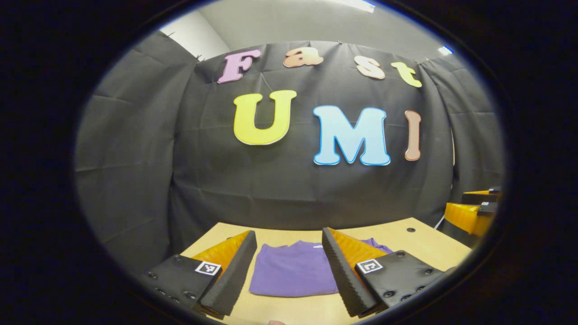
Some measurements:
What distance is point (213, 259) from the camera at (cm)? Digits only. 7.0
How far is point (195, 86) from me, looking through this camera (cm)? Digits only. 74.3
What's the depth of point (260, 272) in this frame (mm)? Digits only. 333
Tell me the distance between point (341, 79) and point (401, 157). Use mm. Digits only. 580
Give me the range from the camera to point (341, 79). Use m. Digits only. 0.630
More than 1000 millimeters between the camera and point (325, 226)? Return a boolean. false
